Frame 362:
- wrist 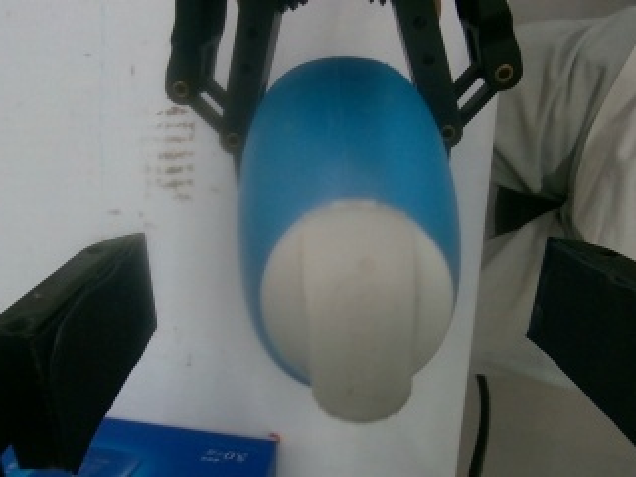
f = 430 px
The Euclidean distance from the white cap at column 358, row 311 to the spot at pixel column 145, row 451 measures 33 cm.
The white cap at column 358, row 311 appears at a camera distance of 7 cm.
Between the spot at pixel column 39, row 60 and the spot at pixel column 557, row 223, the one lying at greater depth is the spot at pixel column 557, row 223.
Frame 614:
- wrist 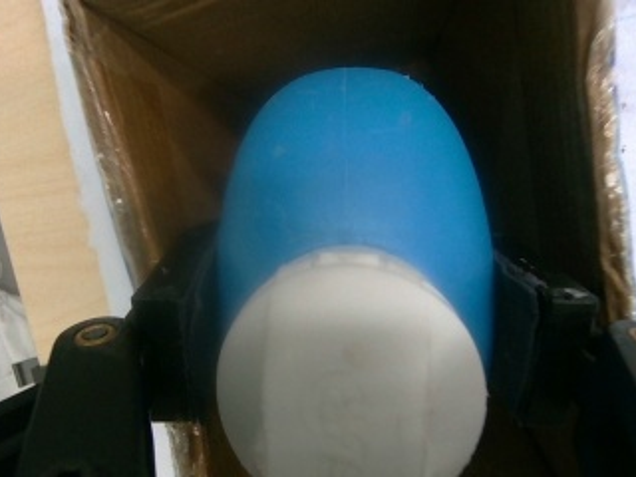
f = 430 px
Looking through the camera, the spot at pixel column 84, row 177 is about 28 cm away.
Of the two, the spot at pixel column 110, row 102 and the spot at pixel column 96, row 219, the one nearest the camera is the spot at pixel column 110, row 102.
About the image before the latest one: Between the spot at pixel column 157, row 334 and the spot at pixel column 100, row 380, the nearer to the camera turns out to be the spot at pixel column 100, row 380.
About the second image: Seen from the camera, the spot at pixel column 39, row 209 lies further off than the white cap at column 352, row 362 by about 23 cm.
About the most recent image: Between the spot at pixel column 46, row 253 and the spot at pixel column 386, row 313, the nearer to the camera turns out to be the spot at pixel column 386, row 313.
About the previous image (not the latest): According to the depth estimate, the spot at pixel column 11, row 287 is 36 cm from the camera.
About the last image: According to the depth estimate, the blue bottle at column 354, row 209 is 8 cm from the camera.
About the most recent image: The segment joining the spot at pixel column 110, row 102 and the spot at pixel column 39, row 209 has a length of 25 cm.
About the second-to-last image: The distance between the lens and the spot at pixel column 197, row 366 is 35 cm.
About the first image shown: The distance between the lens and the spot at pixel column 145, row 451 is 32 cm.
